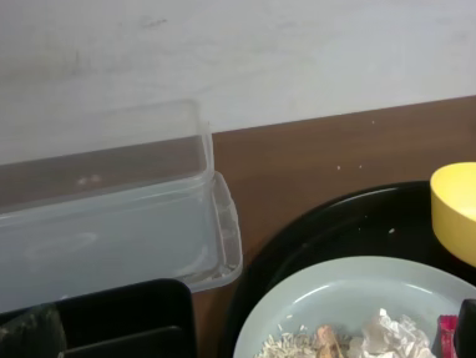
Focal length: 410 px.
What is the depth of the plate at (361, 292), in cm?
30.2
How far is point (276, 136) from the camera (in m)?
0.589
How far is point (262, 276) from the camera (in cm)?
33.0
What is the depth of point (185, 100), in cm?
59.5
